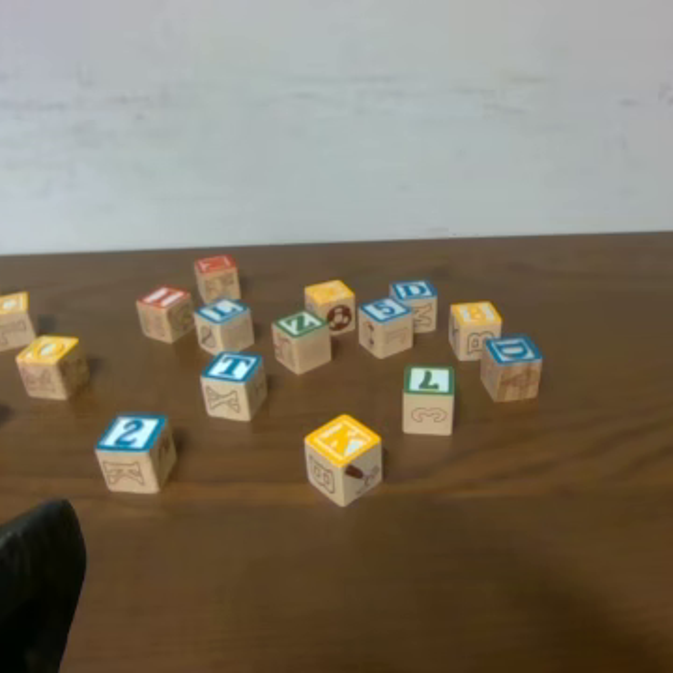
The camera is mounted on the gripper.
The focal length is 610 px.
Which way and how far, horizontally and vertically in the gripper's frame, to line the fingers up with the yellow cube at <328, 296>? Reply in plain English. The alignment correction needed for the yellow cube at <328, 296> in the gripper's own frame is 1.7in to the left and 3.6in down.
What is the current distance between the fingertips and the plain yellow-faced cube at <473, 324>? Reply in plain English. Measured from the fingertips, the plain yellow-faced cube at <473, 324> is 13.1in away.
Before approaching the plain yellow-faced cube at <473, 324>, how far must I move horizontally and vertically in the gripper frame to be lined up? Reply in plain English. The in-plane displacement from the gripper axis to the plain yellow-faced cube at <473, 324> amounts to 2.4in to the right and 3.8in down.
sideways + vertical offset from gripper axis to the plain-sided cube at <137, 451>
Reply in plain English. The alignment correction needed for the plain-sided cube at <137, 451> in the end effector's frame is 5.0in to the left and 4.4in down.
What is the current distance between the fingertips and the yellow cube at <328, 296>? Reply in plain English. Measured from the fingertips, the yellow cube at <328, 296> is 14.4in away.
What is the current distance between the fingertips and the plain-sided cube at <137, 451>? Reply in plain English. Measured from the fingertips, the plain-sided cube at <137, 451> is 9.9in away.
